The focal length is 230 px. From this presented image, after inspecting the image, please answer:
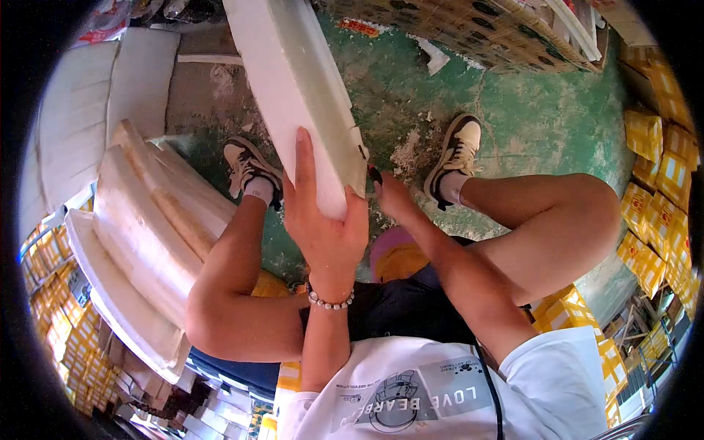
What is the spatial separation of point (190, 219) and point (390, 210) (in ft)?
1.60

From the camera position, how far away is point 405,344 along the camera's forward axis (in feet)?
1.09

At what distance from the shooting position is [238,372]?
2.792 feet

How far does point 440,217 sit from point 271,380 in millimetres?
1063

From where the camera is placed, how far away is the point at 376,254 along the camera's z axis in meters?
0.76

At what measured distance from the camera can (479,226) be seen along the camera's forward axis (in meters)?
0.73

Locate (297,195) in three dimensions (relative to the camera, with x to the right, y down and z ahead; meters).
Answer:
(-0.064, -0.026, 0.214)

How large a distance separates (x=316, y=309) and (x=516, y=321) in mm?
281

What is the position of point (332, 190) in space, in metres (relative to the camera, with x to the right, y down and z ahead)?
(-0.032, -0.032, 0.228)

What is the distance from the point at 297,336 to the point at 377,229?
0.47 m

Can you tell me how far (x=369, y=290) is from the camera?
1.553 ft

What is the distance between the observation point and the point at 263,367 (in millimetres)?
800

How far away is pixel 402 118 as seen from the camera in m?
0.57

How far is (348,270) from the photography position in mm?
256

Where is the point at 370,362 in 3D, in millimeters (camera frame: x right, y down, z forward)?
(13, 231, 321)

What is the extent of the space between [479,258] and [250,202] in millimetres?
522

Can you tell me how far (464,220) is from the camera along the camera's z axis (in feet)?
2.36

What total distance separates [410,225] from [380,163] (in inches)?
11.23
